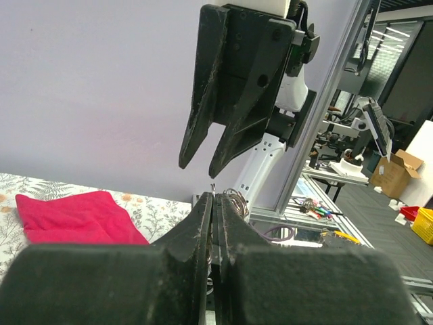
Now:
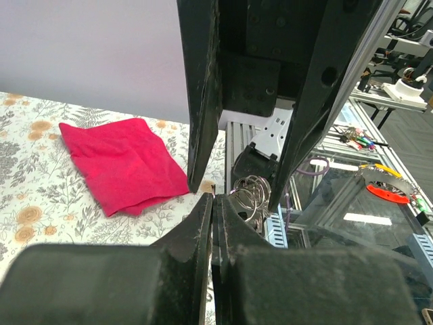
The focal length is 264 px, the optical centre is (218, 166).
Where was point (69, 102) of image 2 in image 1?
[29, 176]
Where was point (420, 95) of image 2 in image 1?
[361, 171]
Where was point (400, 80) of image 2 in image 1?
[343, 159]
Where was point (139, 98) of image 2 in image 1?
[105, 172]
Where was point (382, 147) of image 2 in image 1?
[338, 216]
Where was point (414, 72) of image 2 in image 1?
[352, 152]
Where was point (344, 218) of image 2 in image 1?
hidden
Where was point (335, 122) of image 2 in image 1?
[293, 195]
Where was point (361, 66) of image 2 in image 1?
[309, 143]
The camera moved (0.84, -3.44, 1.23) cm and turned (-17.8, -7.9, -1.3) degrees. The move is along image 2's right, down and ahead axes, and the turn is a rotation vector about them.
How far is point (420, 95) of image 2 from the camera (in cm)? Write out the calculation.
Same point in image 1: (361, 171)
Lens distortion: small
With the camera's turn undone = (361, 171) rotated by (17.8, 7.9, 1.3) degrees = (421, 87)
Shift in y = 87 - 95 = -8 px, too small to triangulate
Depth ~ 122.5 cm
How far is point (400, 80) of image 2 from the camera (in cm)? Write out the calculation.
Same point in image 1: (343, 159)
Lens distortion: small
With the camera's turn undone = (343, 159) rotated by (17.8, 7.9, 1.3) degrees = (402, 73)
Shift in y = 73 - 80 = -7 px, too small to triangulate
Depth ~ 122.7 cm
